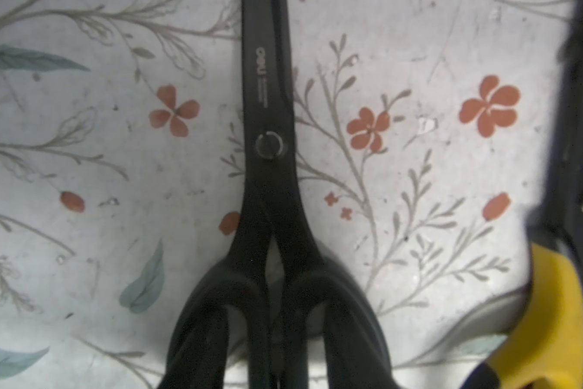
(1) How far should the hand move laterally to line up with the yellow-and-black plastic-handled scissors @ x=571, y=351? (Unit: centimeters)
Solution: 8.7 right
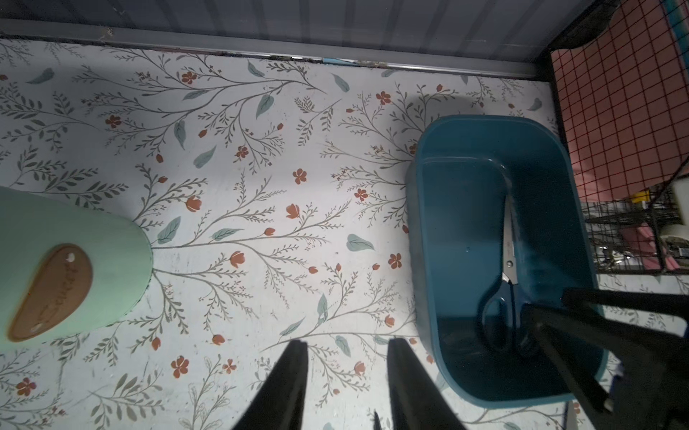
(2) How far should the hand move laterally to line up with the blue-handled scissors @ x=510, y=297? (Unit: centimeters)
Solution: 18.4 right
